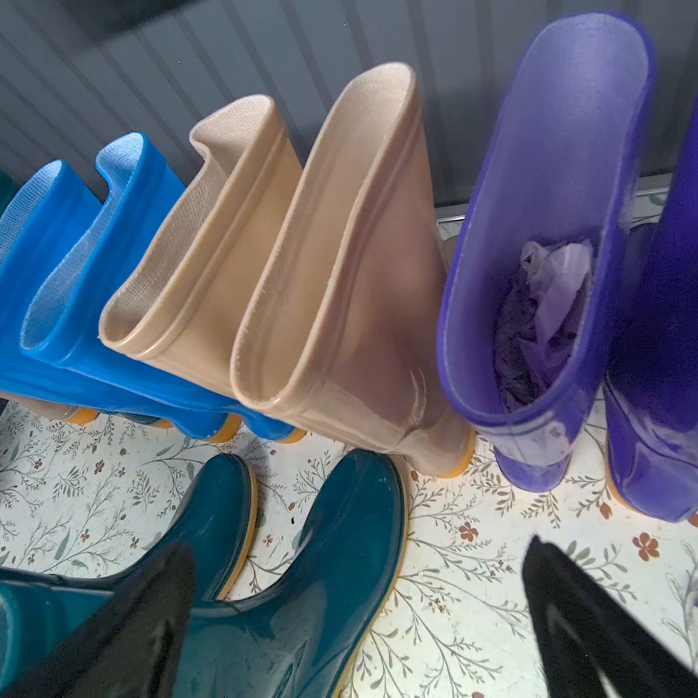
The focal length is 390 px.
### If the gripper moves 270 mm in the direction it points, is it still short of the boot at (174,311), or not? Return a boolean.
false

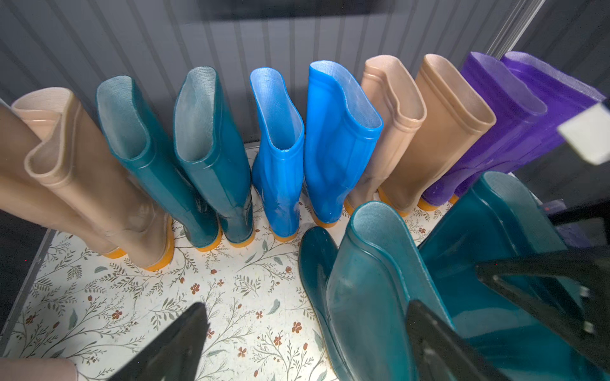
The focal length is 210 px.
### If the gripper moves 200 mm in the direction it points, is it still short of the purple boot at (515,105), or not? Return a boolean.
true

